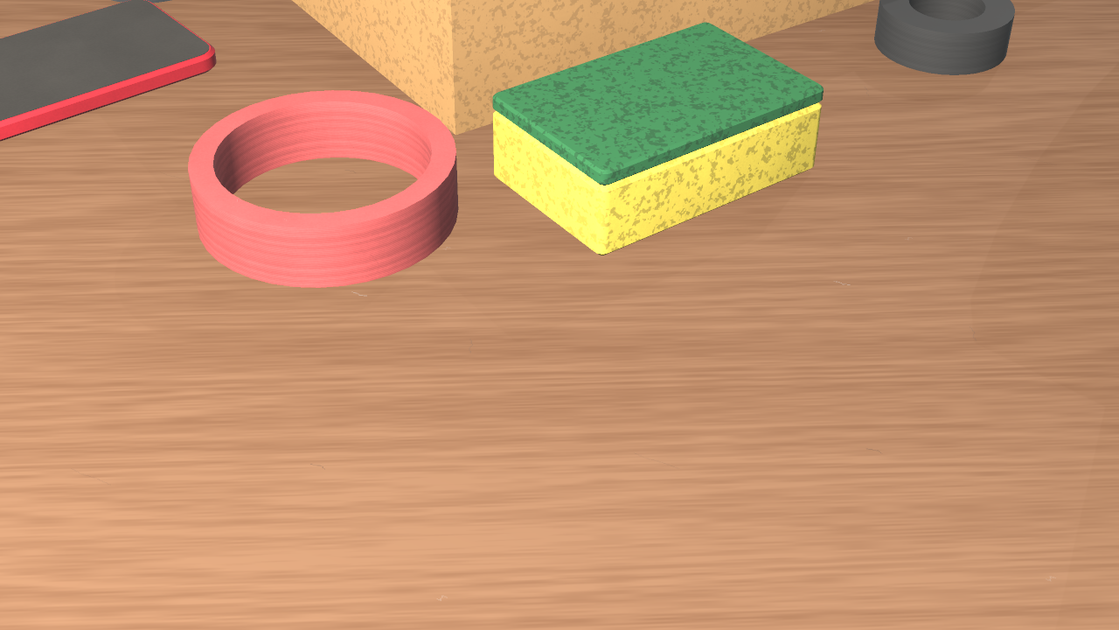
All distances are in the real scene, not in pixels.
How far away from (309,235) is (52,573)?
143mm

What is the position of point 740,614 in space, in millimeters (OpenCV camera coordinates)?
(47, 78, 398)

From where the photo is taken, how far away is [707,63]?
569 millimetres

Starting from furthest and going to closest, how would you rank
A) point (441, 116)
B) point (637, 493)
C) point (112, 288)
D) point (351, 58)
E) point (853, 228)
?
point (351, 58) → point (441, 116) → point (853, 228) → point (112, 288) → point (637, 493)

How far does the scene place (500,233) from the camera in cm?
54.0

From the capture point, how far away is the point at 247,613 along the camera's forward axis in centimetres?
39.7

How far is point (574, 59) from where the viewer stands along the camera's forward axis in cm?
60.9

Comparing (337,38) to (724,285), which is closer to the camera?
(724,285)

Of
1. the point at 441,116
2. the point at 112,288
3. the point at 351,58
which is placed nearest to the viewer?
the point at 112,288

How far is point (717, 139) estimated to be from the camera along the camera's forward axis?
1.746 feet

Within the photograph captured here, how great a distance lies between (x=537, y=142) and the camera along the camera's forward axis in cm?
53.5

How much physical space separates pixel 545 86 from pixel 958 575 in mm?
237

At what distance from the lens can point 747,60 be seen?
0.571m

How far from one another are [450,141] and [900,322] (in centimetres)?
16.9

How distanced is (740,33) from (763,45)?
11mm

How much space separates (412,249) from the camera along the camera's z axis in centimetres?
52.0

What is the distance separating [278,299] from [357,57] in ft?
0.568

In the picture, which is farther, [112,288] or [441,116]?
[441,116]

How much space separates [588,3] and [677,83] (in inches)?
2.57

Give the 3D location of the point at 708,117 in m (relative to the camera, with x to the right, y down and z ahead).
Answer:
(0.052, -0.069, 0.536)

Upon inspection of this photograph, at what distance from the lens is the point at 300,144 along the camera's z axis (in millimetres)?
574

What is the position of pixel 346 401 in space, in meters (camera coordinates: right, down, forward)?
(-0.065, 0.026, 0.466)
